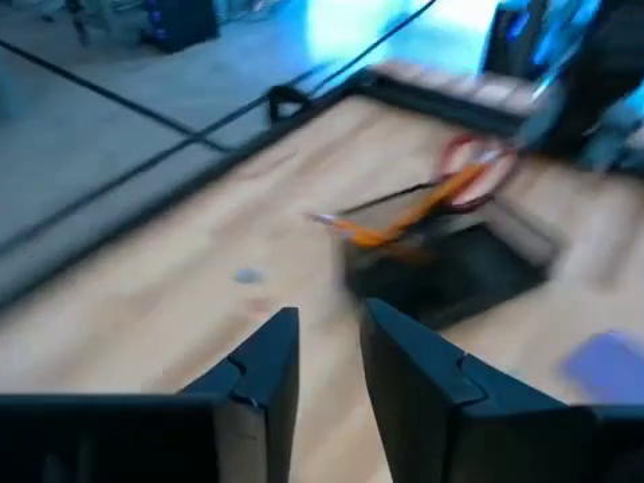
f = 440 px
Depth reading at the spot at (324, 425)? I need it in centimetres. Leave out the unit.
36.8
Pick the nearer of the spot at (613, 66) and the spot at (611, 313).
spot at (611, 313)
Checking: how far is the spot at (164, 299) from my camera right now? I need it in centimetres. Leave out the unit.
47.0
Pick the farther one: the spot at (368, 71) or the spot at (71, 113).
spot at (71, 113)
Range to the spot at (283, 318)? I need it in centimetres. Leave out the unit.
9.1
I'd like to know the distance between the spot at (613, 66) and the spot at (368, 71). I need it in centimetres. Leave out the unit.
41.2
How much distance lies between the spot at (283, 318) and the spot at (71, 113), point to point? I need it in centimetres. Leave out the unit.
305.1
